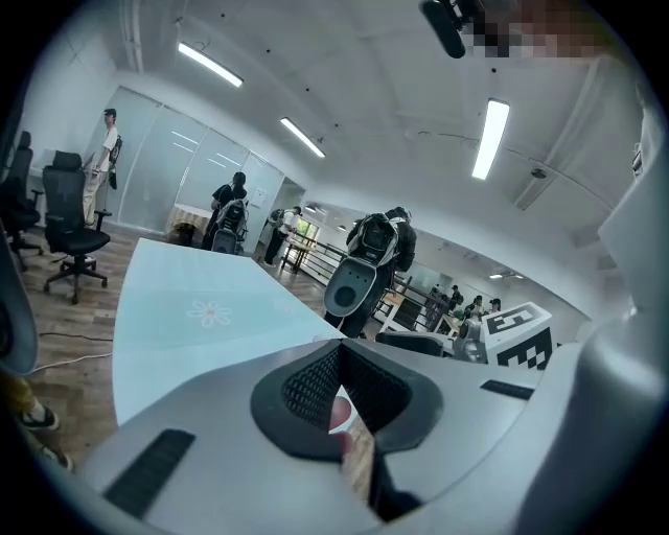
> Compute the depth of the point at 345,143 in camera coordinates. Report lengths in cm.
335
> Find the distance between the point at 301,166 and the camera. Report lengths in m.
3.86
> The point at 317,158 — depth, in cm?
406
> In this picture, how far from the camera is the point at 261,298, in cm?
71
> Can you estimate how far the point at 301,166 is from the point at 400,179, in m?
2.61
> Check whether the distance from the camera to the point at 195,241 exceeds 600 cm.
No.
